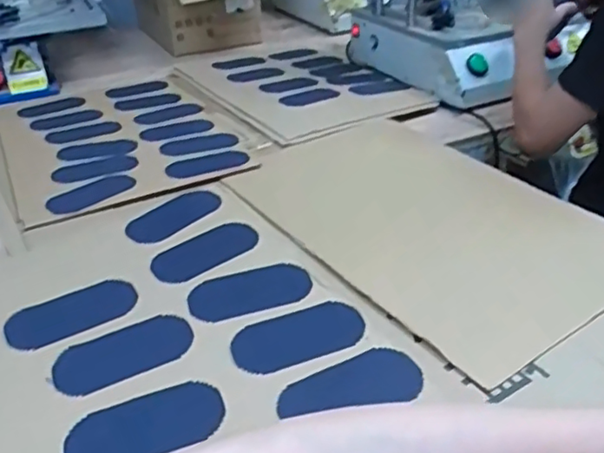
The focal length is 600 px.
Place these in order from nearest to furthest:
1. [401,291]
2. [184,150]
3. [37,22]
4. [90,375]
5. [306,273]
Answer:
[90,375] → [306,273] → [401,291] → [184,150] → [37,22]

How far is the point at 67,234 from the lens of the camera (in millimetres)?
770

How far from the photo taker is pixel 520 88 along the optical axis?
1.002 metres

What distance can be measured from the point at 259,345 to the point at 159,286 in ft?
0.490

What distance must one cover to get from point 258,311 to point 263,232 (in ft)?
0.472

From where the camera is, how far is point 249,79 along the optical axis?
1283 mm

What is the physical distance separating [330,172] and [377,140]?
0.117 m

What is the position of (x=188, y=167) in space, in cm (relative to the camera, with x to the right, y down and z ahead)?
(-17.8, -9.2, 93.8)

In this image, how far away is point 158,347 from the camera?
1.906 feet

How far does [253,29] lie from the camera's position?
5.146ft

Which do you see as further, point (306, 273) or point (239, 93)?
point (239, 93)

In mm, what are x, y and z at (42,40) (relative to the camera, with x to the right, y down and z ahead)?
(-550, -394, 1262)

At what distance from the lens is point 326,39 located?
1.601 m

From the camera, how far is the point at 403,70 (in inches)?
50.88

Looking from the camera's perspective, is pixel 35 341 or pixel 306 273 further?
pixel 306 273

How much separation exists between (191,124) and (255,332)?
0.586 meters

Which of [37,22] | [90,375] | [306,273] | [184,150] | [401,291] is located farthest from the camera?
[37,22]

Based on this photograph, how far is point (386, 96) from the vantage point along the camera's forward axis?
1.185 m

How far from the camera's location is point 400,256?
35.60 inches

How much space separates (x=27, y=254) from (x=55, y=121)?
468 millimetres

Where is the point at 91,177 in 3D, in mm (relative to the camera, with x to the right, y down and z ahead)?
(-326, -76, 924)

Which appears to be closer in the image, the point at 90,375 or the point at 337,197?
the point at 90,375

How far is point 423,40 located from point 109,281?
2.937ft
